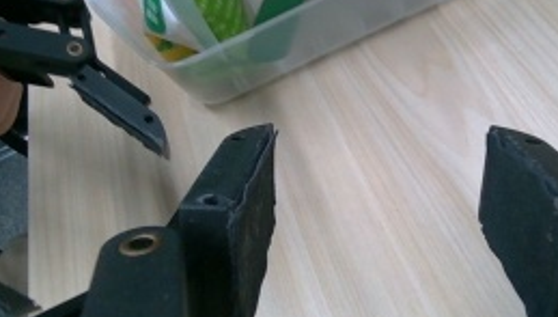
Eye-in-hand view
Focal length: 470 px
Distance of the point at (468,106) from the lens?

0.232 meters

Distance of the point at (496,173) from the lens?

0.094 meters

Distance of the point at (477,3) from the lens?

0.262 meters

